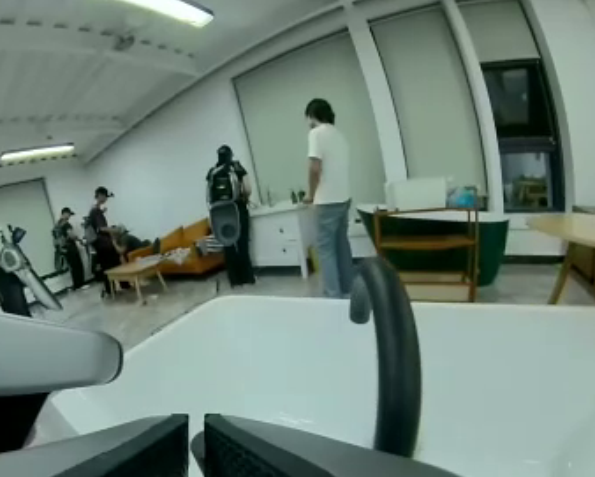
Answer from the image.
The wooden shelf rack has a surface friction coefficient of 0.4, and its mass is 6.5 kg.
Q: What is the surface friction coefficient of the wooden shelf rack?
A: The wooden shelf rack's surface friction coefficient is 0.4.
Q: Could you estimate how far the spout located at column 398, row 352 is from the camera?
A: 0.13 m
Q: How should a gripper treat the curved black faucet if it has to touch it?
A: Touch it gently and avoid pulling or twisting it, since it may be fixed in place.
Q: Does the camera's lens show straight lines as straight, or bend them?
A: It bends them, like a wide-angle lens.
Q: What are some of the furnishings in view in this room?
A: An orange sofa, a low wooden table, a wooden shelf rack, a white cabinet and a dark green bathtub.
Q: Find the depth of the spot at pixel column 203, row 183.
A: 3.66 m
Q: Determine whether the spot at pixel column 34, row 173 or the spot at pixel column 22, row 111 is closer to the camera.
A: the spot at pixel column 22, row 111
